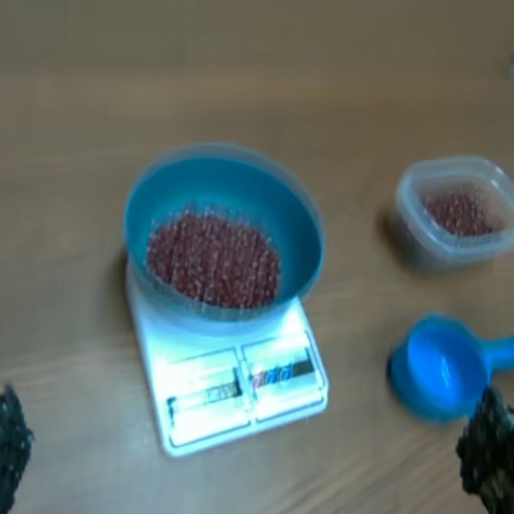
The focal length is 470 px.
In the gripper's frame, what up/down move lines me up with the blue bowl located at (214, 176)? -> 0.051 metres down
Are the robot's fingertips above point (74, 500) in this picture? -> yes
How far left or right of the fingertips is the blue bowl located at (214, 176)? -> 0.039 metres left
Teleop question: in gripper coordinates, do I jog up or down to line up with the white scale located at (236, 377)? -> down
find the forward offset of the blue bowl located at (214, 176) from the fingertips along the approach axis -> 0.358 metres
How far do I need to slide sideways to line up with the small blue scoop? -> 0.193 metres right
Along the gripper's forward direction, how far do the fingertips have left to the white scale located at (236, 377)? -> 0.244 metres
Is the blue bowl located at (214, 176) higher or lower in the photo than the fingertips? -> higher
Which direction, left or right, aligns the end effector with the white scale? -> left
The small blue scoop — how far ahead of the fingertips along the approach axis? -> 0.308 metres
